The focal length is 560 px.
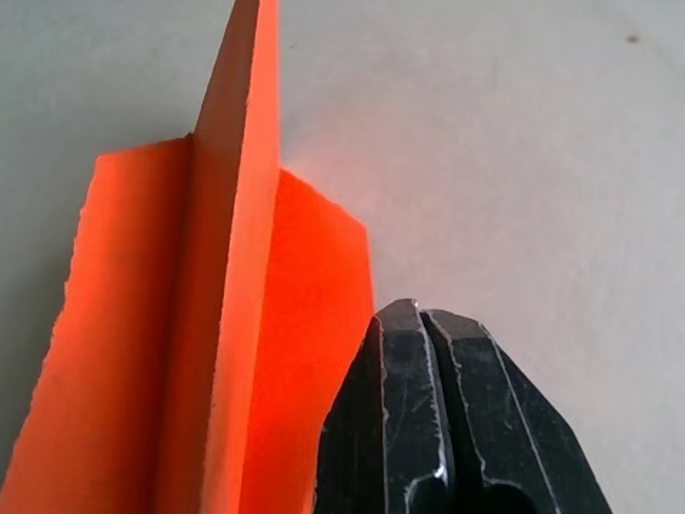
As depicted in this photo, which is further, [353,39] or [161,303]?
[353,39]

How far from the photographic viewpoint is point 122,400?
0.378ft

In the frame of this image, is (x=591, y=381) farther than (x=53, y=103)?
No

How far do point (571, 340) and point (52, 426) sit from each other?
0.113 meters

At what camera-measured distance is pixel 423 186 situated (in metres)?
0.156

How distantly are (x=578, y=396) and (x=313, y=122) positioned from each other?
105mm

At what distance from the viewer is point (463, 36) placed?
0.181 metres

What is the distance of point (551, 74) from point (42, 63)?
6.47 inches

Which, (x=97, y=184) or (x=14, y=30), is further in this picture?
(x=14, y=30)

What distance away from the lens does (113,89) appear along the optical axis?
0.180 metres

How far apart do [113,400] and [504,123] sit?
0.415 ft

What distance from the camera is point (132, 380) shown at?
0.118m

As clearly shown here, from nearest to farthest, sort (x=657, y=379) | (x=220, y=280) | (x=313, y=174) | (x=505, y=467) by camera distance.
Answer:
(x=505, y=467) → (x=220, y=280) → (x=657, y=379) → (x=313, y=174)

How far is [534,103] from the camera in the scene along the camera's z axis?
16.7 centimetres

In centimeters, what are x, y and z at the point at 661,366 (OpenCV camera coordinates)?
(7.5, 2.6, 12.6)

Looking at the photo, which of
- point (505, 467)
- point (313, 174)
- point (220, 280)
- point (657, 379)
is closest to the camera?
point (505, 467)

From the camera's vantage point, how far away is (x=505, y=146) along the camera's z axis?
0.525 feet

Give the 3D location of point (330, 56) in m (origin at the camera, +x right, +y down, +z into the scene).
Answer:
(-0.004, -0.065, 0.180)

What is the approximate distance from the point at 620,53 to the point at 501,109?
48 mm

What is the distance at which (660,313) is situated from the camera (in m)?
0.132

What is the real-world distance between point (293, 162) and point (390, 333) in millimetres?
95

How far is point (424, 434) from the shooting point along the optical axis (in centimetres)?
6.2

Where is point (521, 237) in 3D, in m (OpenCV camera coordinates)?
(0.048, -0.005, 0.146)
